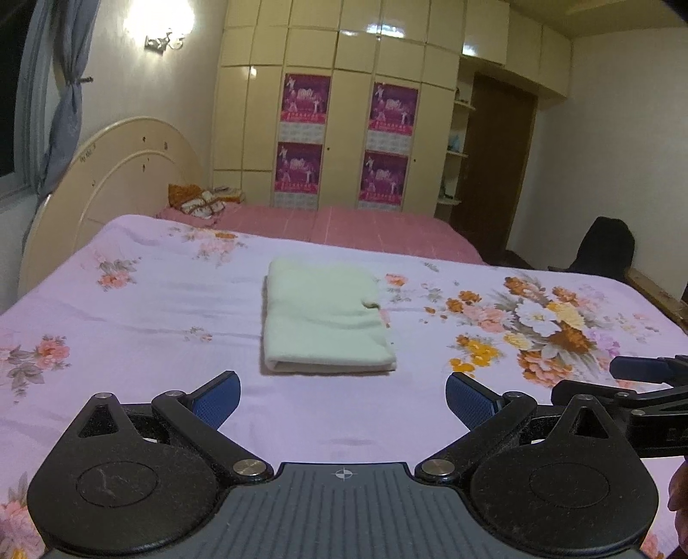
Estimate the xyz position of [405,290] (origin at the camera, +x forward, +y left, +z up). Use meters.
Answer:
(0.703, -0.139, 0.025)

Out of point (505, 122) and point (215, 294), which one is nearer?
point (215, 294)

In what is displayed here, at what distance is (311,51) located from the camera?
2.099 metres

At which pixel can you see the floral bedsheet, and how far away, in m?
(150, 310), 0.490 m

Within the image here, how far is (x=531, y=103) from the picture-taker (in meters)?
2.796

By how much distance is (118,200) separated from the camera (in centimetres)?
124.7

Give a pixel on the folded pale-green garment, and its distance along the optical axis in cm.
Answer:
(323, 320), 49.7 cm

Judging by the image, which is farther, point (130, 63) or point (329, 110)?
point (329, 110)

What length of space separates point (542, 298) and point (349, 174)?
230.5 centimetres

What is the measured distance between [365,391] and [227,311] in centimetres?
27.8

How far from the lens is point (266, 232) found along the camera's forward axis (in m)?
1.808

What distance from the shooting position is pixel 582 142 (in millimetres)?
2289

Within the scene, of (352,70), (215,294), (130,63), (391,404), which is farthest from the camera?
(352,70)

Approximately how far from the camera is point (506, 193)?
3.392 meters

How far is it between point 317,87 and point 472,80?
1765mm

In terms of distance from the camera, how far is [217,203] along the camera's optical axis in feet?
6.696

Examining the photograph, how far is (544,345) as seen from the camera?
55.9cm

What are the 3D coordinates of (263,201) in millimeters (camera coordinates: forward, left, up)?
(2769, 708, 900)

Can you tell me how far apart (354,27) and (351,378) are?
9.439ft
